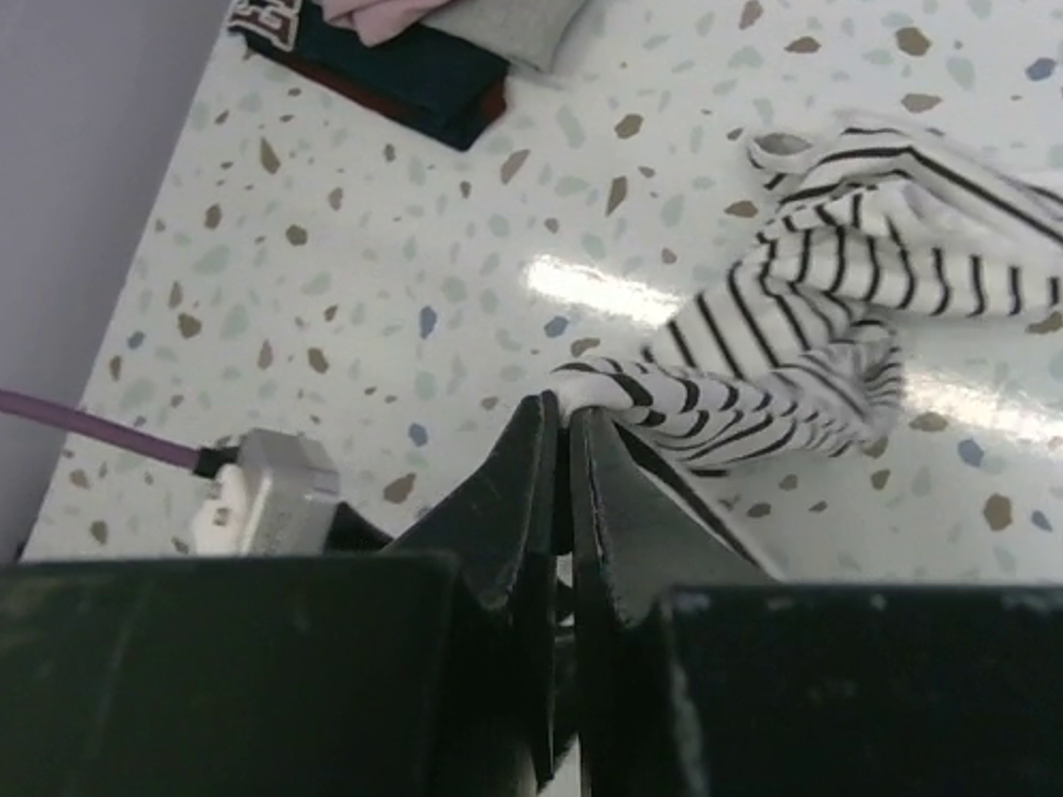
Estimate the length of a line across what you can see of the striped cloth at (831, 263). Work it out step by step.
True span ~ 14.8 cm
Edges: (749, 151), (902, 360)
Apparent span = sqrt((902 - 749)**2 + (360 - 151)**2) = 259 px
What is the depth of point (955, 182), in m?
0.429
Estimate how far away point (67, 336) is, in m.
0.638
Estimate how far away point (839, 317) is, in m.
0.434
